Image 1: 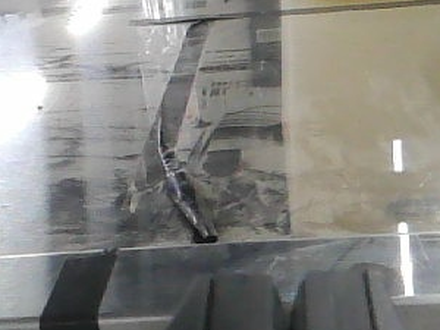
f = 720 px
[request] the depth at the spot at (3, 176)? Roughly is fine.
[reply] approx. 34 centimeters
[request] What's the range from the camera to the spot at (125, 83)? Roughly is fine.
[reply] approx. 44 centimeters
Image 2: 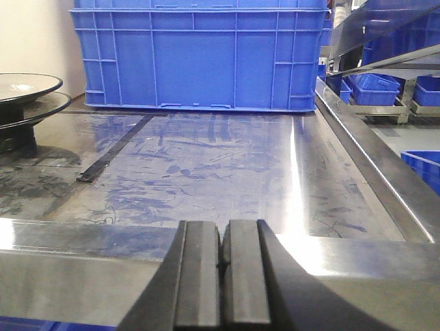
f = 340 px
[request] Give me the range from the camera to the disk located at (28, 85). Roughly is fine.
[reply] approx. 50 centimeters
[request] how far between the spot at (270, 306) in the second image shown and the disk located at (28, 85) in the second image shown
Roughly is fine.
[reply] approx. 53 centimeters
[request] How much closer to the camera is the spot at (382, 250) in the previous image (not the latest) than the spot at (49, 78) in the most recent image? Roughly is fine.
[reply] 27 centimeters
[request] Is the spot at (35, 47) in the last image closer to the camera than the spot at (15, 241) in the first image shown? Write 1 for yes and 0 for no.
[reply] 0
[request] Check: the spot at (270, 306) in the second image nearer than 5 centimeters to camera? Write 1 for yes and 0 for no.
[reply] 0
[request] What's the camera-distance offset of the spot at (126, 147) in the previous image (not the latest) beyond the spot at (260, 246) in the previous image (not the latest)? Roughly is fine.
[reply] approx. 12 centimeters
